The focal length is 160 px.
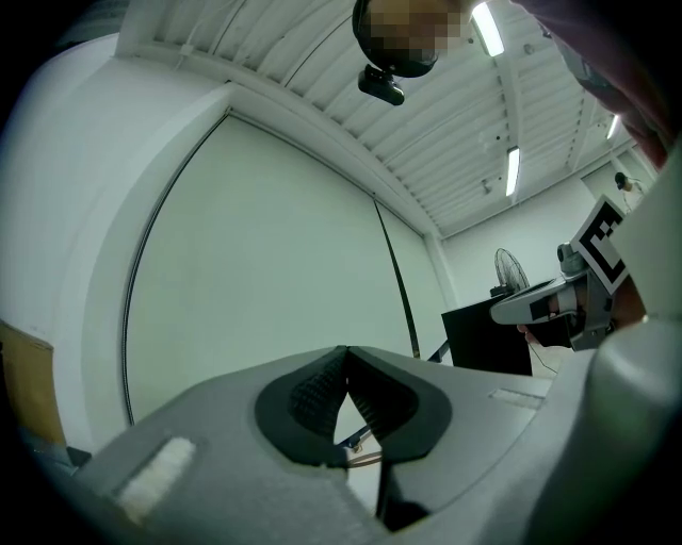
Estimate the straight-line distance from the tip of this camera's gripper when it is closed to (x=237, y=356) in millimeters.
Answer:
577

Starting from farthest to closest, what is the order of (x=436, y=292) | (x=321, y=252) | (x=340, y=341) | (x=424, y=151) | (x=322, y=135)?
(x=436, y=292)
(x=424, y=151)
(x=322, y=135)
(x=321, y=252)
(x=340, y=341)

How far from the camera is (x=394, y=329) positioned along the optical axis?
46.87 inches

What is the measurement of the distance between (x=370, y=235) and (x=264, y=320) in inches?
45.59

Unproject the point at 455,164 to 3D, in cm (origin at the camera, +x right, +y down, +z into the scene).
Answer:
(163.8, -151.9, 177.2)

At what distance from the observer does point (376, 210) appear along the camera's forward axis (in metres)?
1.798

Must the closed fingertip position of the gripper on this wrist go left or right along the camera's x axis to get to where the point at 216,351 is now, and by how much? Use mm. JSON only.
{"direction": "left", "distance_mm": 427}

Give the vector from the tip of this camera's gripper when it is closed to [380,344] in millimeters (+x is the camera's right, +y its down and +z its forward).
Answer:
(262, 454, 909)

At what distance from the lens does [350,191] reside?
152.1 cm

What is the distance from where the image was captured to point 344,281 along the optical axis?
99.3cm

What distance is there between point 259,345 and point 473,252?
3.961 metres

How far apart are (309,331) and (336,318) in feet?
0.592

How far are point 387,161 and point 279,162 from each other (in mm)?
1425

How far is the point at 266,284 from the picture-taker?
0.650m

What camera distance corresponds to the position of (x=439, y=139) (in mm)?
1456

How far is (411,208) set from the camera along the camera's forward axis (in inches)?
89.66

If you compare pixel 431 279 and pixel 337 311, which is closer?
pixel 337 311

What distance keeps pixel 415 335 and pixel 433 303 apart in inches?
35.22

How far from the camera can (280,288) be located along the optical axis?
27.06 inches

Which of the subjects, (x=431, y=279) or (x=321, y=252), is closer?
(x=321, y=252)

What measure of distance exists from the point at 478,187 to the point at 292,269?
3354 millimetres

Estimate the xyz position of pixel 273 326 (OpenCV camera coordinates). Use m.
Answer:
(-0.275, 0.228, 0.603)

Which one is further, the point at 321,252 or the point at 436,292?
the point at 436,292

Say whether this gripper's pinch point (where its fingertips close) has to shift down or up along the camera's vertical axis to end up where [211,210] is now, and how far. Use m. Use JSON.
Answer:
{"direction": "up", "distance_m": 0.316}

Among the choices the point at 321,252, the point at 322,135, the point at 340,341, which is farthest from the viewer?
the point at 322,135

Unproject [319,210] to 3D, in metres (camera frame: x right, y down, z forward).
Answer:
(-0.154, -0.418, 1.075)

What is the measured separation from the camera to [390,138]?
1479 millimetres
